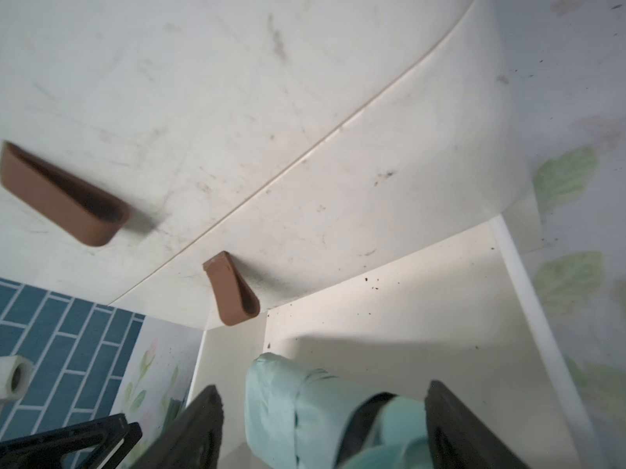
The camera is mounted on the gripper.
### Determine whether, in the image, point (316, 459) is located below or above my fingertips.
below

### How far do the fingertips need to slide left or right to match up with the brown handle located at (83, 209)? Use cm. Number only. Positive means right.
-8.1

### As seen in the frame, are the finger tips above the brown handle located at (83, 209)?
no

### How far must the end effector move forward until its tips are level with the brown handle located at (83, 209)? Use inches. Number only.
0.9

